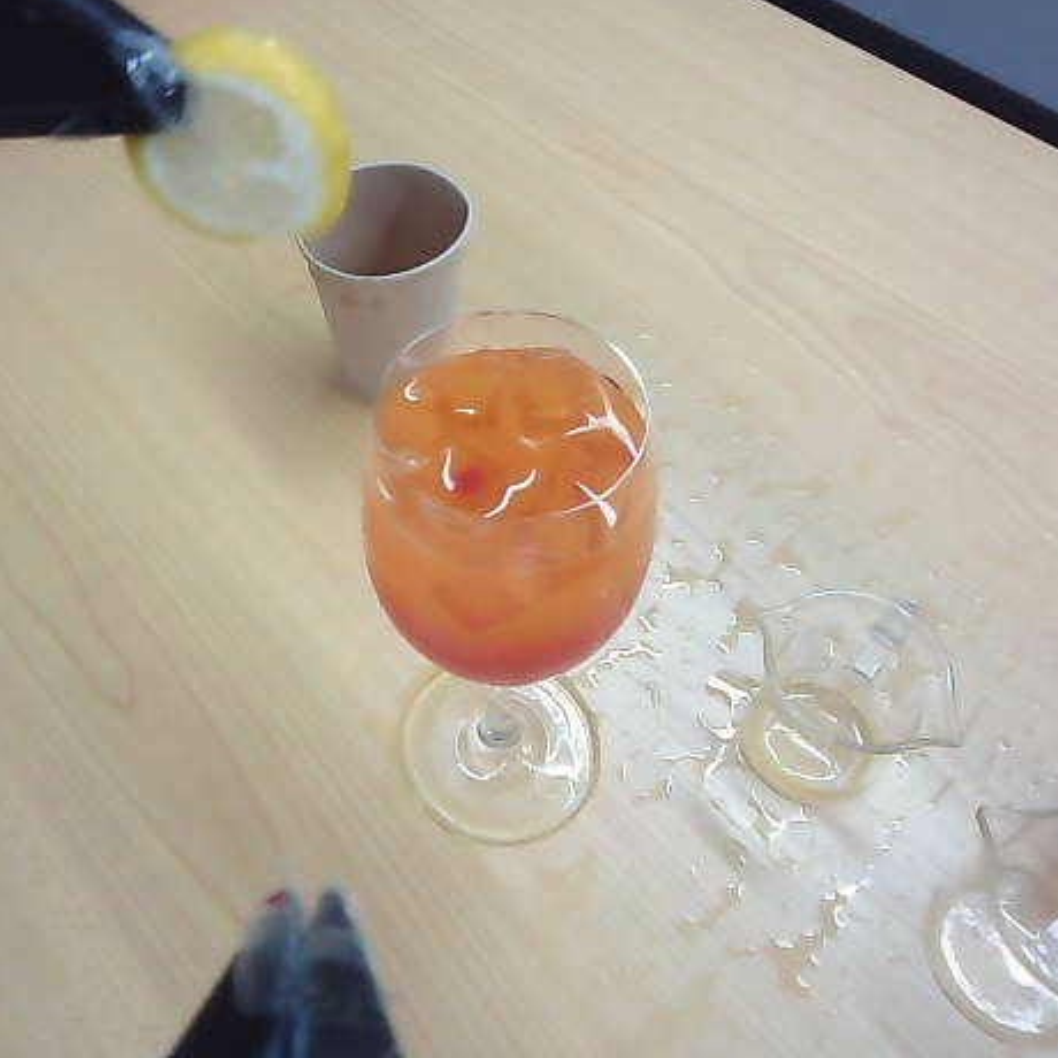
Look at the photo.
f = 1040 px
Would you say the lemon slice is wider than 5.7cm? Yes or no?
no

